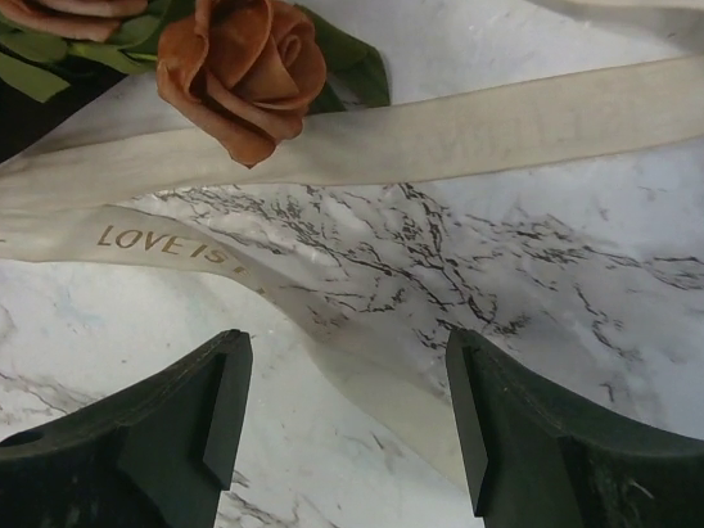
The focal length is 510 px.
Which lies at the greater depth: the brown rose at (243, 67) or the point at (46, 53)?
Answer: the point at (46, 53)
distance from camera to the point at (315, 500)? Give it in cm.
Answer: 21.3 centimeters
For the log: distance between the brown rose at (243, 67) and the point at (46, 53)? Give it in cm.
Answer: 7.0 centimeters
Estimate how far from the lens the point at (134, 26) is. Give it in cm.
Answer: 14.6 centimeters
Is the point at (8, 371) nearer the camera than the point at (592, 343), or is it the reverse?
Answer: the point at (592, 343)
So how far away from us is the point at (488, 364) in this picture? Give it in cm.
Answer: 10.7 centimeters
